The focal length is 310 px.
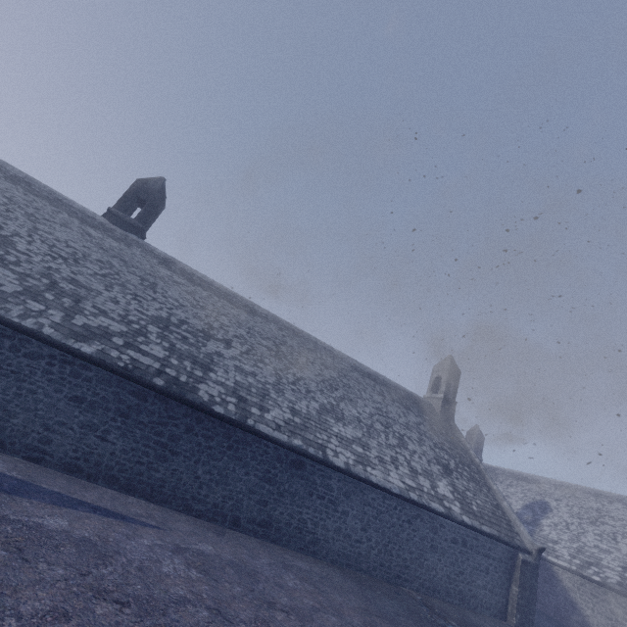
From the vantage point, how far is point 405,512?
12.2 m

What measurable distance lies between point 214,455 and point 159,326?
16.9 ft

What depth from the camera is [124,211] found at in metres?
16.6

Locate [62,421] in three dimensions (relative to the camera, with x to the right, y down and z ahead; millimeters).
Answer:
(-6820, 2938, 8508)

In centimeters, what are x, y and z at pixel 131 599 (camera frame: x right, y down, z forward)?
(-274, 431, 473)

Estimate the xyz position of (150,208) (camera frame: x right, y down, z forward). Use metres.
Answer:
(-8.89, -5.74, 17.08)

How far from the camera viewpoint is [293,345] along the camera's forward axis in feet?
56.2

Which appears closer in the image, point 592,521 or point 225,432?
point 225,432

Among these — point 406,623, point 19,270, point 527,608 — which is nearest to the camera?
point 406,623

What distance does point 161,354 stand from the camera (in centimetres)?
1063

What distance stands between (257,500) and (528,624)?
523 inches

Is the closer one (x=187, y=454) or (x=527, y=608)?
(x=187, y=454)

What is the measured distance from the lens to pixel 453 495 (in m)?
14.3

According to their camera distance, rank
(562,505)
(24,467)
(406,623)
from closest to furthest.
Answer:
(24,467)
(406,623)
(562,505)

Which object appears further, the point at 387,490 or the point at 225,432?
the point at 387,490

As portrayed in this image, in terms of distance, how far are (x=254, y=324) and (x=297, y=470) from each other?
25.8ft

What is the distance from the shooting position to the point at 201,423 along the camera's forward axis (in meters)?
9.92

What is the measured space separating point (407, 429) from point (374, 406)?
7.03ft

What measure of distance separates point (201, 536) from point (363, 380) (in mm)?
12189

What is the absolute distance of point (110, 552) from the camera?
5.70m

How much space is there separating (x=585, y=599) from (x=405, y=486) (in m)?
16.5

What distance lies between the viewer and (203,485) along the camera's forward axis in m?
9.58

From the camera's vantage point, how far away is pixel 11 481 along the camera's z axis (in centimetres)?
666
